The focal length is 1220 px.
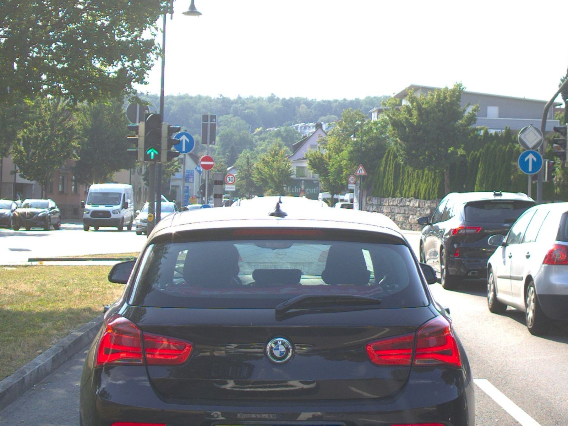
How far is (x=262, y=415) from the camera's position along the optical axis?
478 cm

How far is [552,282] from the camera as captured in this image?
13.1 meters

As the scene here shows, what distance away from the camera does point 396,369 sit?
493 cm

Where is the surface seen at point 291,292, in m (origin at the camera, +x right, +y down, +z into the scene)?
(0.03, 0.35, 5.38)

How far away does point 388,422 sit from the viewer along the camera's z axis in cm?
482

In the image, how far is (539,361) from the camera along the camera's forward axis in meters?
11.2

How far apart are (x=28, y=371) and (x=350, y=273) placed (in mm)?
4139

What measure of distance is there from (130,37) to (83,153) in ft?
207

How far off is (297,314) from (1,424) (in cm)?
372

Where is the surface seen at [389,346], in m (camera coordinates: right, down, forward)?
(0.42, 0.53, 4.90)

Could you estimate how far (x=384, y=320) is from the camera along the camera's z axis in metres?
4.92

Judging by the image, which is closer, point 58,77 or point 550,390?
point 550,390

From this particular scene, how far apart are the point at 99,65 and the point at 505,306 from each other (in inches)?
245

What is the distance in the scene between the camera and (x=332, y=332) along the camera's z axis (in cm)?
494

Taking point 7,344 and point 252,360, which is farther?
point 7,344

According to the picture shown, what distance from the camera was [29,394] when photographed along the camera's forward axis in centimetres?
902

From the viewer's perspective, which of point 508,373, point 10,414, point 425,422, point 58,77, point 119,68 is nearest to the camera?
point 425,422

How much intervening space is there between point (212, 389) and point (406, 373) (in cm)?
80

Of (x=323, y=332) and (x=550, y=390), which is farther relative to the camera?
(x=550, y=390)

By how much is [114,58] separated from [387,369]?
12.1 metres

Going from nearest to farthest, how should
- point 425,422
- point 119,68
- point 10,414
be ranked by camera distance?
point 425,422, point 10,414, point 119,68

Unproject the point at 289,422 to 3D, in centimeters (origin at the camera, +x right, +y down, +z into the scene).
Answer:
(2, 82, 479)

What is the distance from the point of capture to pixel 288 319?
4.93m
